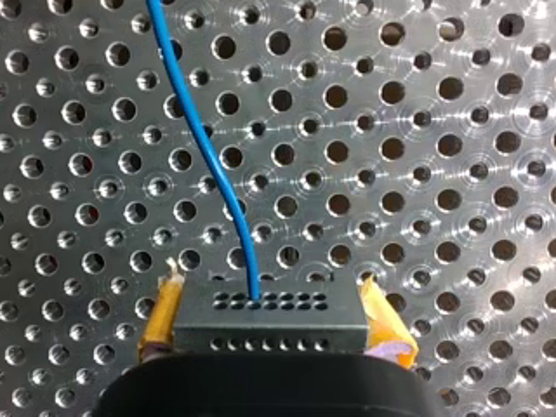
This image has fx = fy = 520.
* **depth to the surface at (494, 284):** 20.2 cm
* **camera-to-surface at (329, 398) distance:** 7.4 cm
* **estimated depth of the surface at (134, 353):** 21.8 cm
* **nearer of the surface at (492, 258) and the dark connector at (270, 320):** The dark connector at (270, 320)
